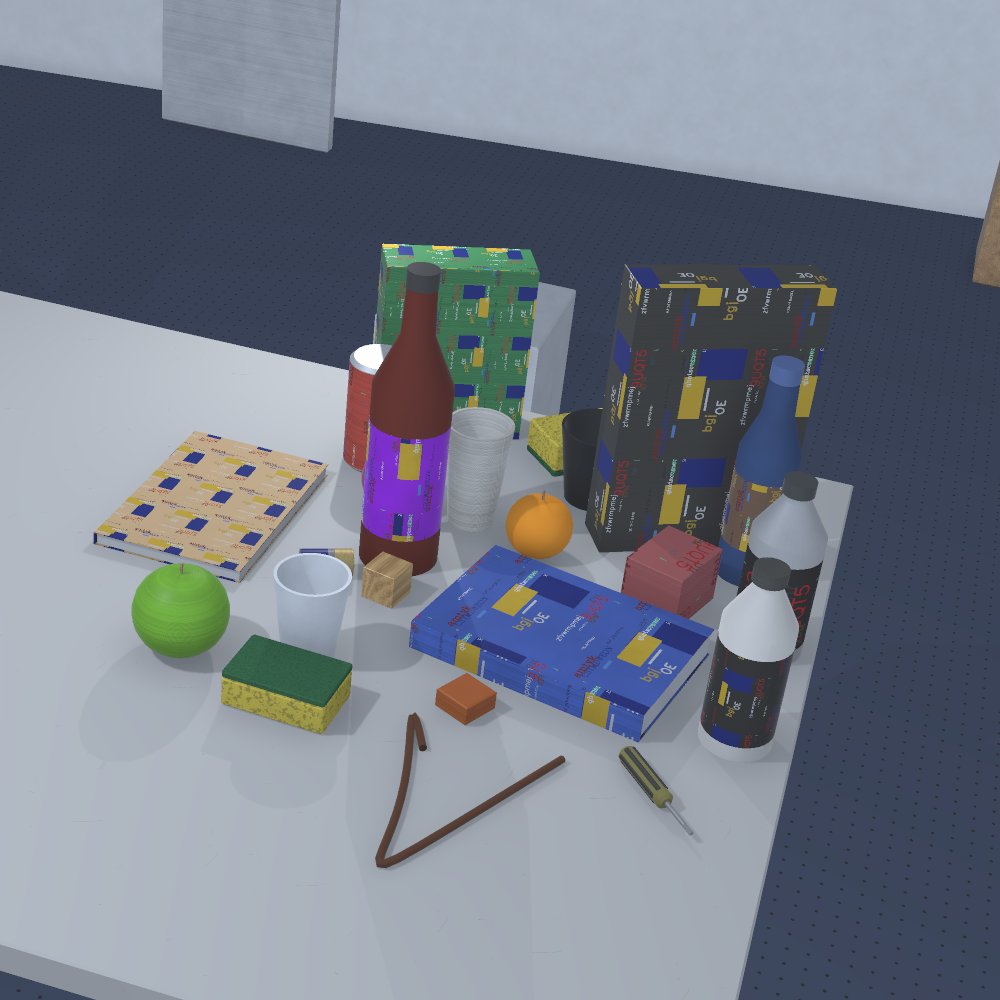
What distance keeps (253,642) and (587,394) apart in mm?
2397

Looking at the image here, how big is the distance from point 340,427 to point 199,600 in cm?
45.5

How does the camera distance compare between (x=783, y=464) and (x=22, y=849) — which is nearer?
(x=22, y=849)

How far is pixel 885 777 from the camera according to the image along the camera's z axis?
2833 mm

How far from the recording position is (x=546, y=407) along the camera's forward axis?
3.479 m

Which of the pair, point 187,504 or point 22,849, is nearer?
point 22,849

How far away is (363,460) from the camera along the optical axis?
6.011ft

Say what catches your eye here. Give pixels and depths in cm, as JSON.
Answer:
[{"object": "block", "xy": [386, 580], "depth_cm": 162.8}]

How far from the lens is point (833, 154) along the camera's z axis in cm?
500.6

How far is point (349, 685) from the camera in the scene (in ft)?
4.959

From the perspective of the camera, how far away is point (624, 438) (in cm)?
169.5

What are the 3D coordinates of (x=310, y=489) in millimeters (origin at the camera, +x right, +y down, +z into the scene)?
(-191, -11, 1793)

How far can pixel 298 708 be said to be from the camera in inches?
57.79

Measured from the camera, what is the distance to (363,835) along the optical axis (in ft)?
4.517

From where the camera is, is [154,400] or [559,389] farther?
[559,389]

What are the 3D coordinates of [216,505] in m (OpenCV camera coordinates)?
(-0.276, 0.005, 1.736)

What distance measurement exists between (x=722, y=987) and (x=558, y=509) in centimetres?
56.1

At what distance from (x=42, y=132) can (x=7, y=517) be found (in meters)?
3.378
